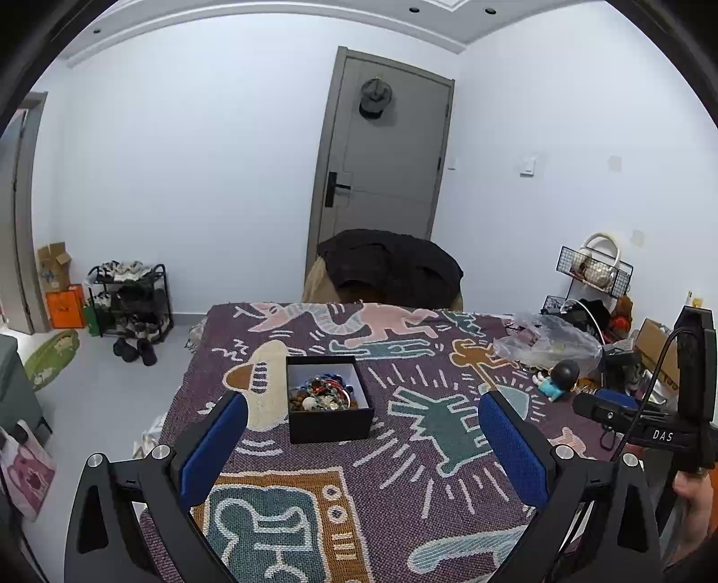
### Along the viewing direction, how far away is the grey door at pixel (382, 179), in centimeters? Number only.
171.7

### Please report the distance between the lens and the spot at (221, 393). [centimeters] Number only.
36.8

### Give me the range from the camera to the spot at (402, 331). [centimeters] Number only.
64.4

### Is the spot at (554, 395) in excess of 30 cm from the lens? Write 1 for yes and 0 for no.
1

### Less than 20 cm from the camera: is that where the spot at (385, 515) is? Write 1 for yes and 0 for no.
0

